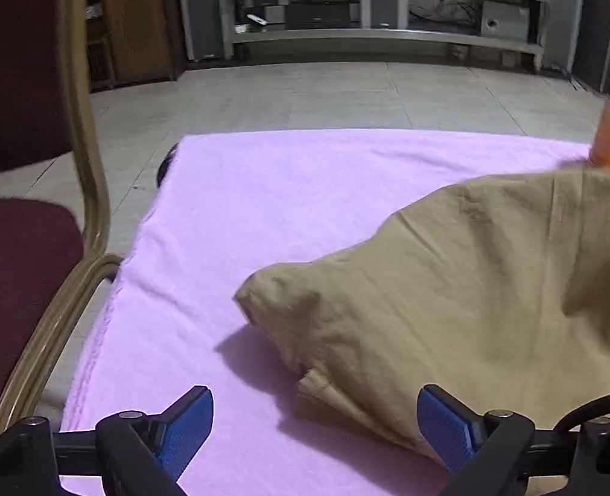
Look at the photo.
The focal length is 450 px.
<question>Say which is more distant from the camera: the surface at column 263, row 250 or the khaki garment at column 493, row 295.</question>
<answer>The surface at column 263, row 250.</answer>
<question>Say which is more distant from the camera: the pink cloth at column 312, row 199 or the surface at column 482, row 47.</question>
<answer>The surface at column 482, row 47.</answer>
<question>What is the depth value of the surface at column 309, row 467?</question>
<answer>Roughly 26 centimetres.</answer>
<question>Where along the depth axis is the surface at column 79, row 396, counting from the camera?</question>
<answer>Roughly 30 centimetres.</answer>
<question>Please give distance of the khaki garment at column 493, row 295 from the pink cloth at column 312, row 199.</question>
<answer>Roughly 26 centimetres.</answer>
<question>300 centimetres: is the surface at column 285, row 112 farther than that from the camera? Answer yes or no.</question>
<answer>No.</answer>
